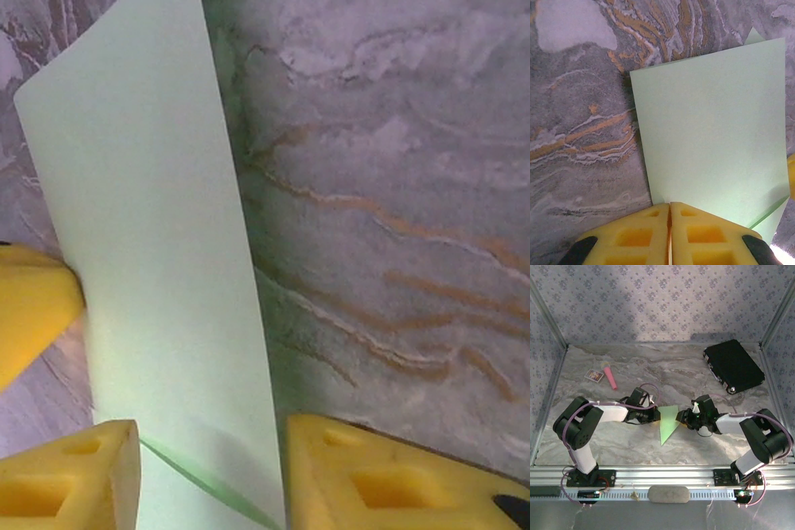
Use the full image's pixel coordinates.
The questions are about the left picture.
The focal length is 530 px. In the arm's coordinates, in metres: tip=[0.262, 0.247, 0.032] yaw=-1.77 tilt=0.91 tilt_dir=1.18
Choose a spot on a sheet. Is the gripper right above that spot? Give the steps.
Sheet: pixel (151, 229)
Where the gripper would land: (265, 413)
Gap right in the picture ≈ -0.036 m
Gap up in the picture ≈ 0.031 m
Picture right, in the arm's axes = (cos(yaw), sin(yaw)) = (cos(-1.77), sin(-1.77)) = (-0.198, -0.980)
Picture up, in the arm's axes = (-sin(yaw), cos(yaw)) = (0.980, -0.198)
Move = gap right · picture right + gap up · picture up = -0.036 · (-0.198, -0.980) + 0.031 · (0.980, -0.198) = (0.038, 0.029) m
Goal = tip + move = (0.262, 0.247) + (0.038, 0.029) = (0.300, 0.276) m
Length of the move = √(0.038² + 0.029²) = 0.048 m
Lined up (within 0.02 m)? 0.048 ≥ 0.02, so no
